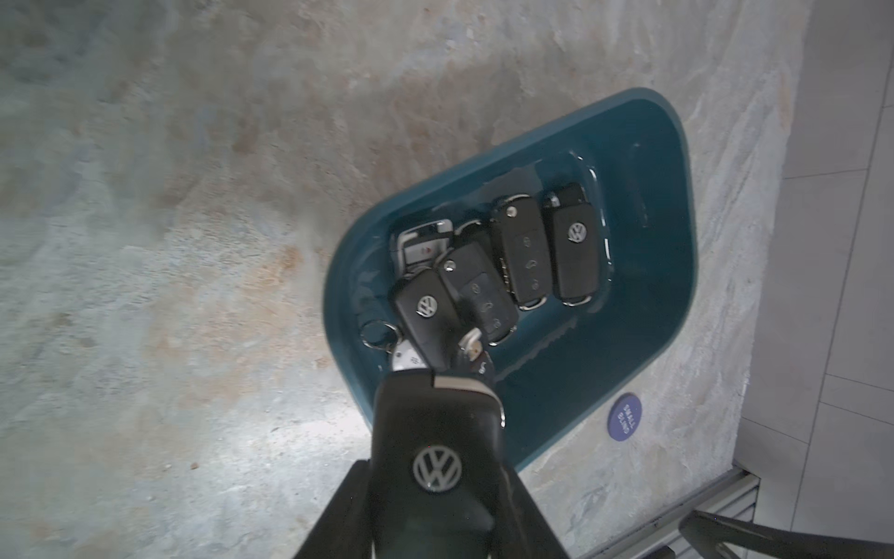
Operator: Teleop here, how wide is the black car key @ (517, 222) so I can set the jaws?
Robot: 3.3 cm
